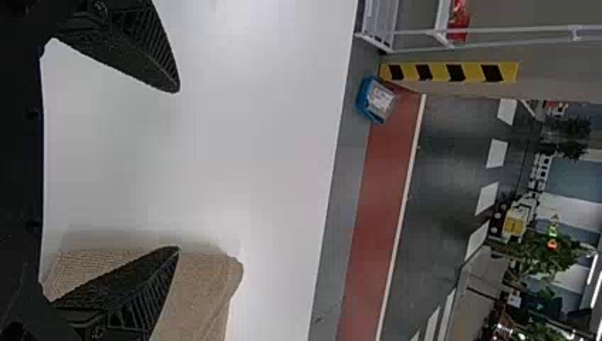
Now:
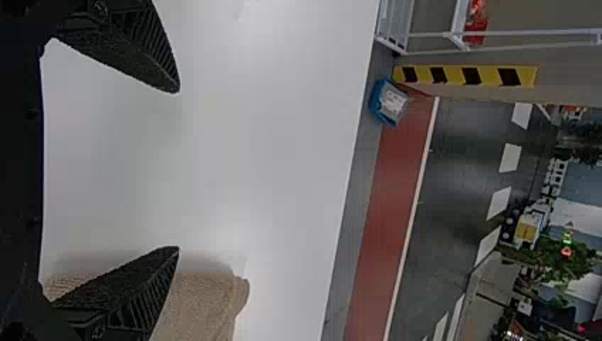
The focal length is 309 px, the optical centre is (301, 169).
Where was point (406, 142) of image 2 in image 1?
[394, 139]
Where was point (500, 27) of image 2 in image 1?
[482, 24]
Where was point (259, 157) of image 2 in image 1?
[241, 148]
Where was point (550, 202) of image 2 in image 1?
[536, 196]
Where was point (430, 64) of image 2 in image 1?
[416, 61]
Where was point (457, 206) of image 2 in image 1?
[446, 202]
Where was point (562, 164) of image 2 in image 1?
[547, 158]
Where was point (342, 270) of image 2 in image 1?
[334, 267]
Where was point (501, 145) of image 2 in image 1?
[488, 141]
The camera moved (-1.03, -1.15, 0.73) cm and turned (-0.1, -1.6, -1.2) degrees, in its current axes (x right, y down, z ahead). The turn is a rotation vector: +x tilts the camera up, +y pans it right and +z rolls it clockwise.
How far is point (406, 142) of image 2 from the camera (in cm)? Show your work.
Same point in image 1: (394, 139)
Lens distortion: small
With the camera's turn undone = (394, 139) rotated by (0.1, 1.6, 1.2) degrees = (404, 140)
Shift in x = 404 − 406 = -2 px, too small to triangulate
Depth by eye ≈ 249.4 cm
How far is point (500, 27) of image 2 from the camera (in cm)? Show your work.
Same point in image 1: (482, 24)
Lens distortion: small
With the camera's turn undone = (482, 24) rotated by (0.1, 1.6, 1.2) degrees = (497, 25)
Shift in x = 497 − 500 = -3 px, too small to triangulate
Depth by eye ≈ 168.1 cm
